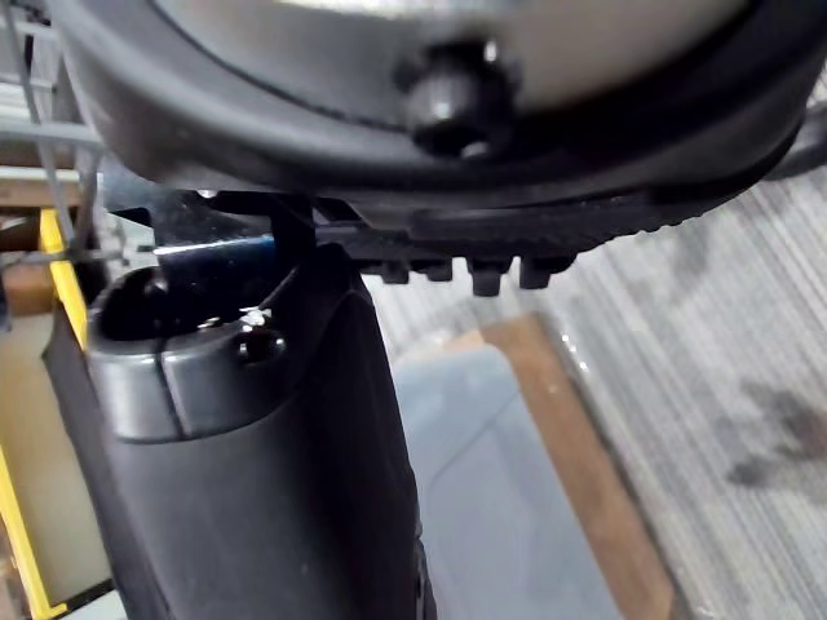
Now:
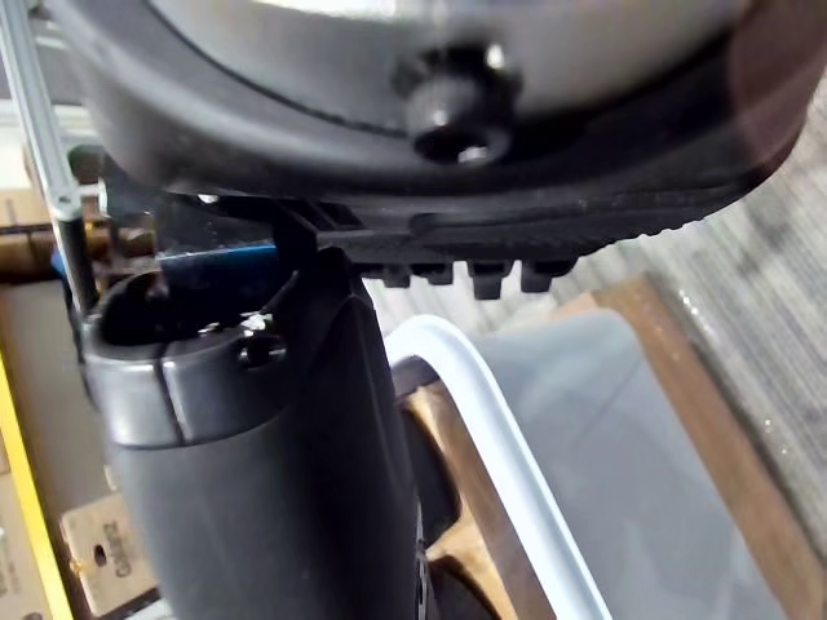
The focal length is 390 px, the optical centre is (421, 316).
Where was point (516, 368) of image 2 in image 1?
hidden
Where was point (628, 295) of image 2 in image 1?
[515, 332]
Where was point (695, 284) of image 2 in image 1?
[573, 326]
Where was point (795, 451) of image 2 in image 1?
[649, 477]
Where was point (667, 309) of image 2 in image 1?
[550, 345]
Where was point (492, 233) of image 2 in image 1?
on the gripper
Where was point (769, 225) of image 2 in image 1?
[629, 280]
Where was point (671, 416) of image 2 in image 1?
[541, 443]
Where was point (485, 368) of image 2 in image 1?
hidden
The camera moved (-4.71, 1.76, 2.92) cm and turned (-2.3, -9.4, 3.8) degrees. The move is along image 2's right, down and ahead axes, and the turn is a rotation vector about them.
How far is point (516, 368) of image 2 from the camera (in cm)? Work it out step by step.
In image 1: hidden, so can't triangulate
Depth: about 29.7 cm
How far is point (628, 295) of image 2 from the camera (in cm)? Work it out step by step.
In image 1: (515, 332)
Lens distortion: small
With the camera's turn undone = (515, 332) rotated by (2.3, 9.4, -3.8) degrees = (586, 308)
Shift in x = 586 - 628 = -42 px
Pixels from centre = 586 - 421 = 165 px
Depth = (focal length * move right - pixels from centre * move ahead) / shift = (390 * (-4.71) - 165 * 2.92) / (-42) = (-1836.9 - 481.8) / (-42) = -2318.7 / (-42) = 55.2 cm
